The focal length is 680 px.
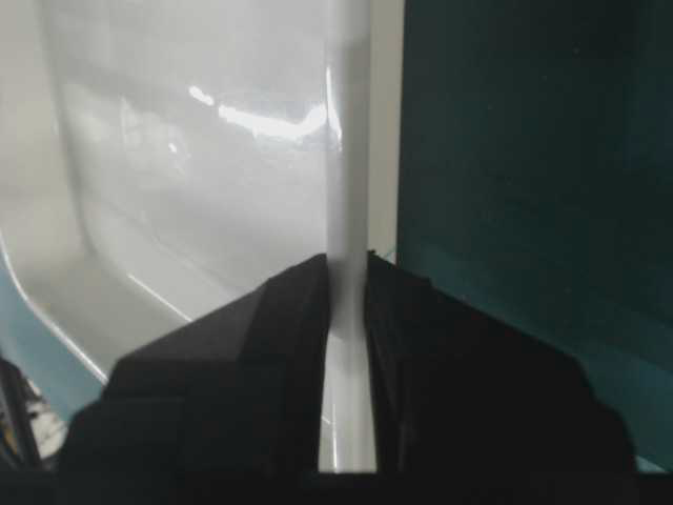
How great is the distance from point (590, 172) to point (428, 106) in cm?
4.3

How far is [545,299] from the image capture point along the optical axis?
0.158 meters

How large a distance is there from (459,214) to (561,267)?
0.029 metres

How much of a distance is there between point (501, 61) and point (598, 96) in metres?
0.023

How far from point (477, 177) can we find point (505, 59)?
1.10 inches

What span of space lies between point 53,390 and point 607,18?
702 mm

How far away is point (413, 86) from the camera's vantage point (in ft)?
0.537

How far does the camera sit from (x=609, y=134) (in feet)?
0.431

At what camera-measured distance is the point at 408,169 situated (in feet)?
0.575

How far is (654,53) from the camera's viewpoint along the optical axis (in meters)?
0.120

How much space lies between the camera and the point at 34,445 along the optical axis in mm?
896

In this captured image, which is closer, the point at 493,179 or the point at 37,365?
the point at 493,179

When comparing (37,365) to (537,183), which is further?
(37,365)

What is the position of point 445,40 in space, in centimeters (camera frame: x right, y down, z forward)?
(2.5, -5.0, 15.3)

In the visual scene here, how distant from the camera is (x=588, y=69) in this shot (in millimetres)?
130

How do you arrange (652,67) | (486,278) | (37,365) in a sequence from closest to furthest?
(652,67)
(486,278)
(37,365)

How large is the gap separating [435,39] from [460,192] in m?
0.036

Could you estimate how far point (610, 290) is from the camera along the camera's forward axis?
0.144 m

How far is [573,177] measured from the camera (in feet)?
0.461

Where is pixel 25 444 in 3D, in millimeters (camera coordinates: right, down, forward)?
(-397, 235, 883)

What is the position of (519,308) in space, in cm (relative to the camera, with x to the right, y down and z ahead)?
(4.5, 1.1, 16.4)

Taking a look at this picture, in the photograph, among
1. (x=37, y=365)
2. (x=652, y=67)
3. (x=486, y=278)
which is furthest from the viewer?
(x=37, y=365)
